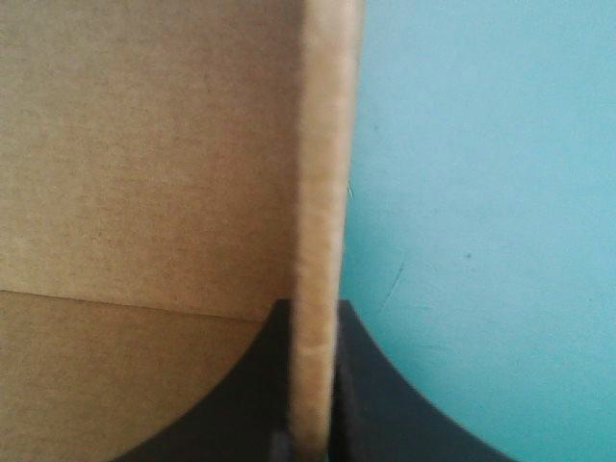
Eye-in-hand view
[request] Roughly how far is the spot at pixel <496, 427> from the spot at pixel <532, 308> in the actual scene?
[reply] Roughly 7.0 centimeters.
[request] How distant is the spot at pixel <470, 110> from the spot at pixel <459, 360>?
[reply] Roughly 13.8 centimeters.
[request] how much farther is the spot at pixel <496, 427> compared to the spot at pixel <217, 439>
[reply] Roughly 20.2 centimeters.
[request] Is the distance from the camera to the spot at pixel <278, 402> smaller than the distance from the camera to the spot at pixel <435, 379>? Write 1 for yes and 0 for no.
[reply] 1
[request] distance from the spot at pixel <217, 439> to the spot at pixel <278, 402>?
[reply] Roughly 1.4 centimeters.
